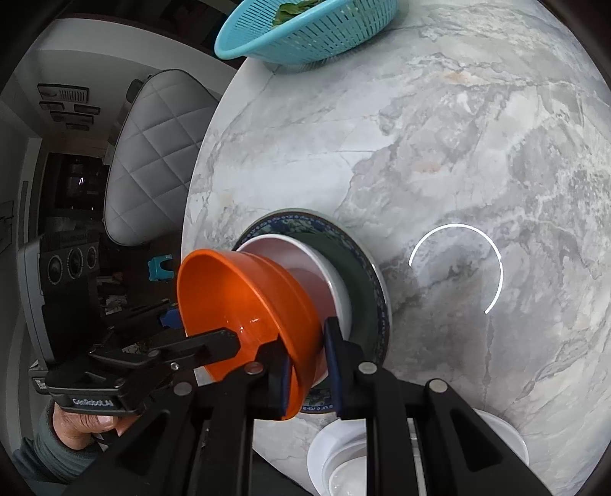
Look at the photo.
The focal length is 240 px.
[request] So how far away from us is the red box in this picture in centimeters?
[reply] not in this picture
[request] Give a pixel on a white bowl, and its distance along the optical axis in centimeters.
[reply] (305, 266), 16.6 cm
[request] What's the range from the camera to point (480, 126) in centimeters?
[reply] 11.8 cm
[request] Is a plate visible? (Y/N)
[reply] Y
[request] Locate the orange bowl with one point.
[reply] (244, 300)
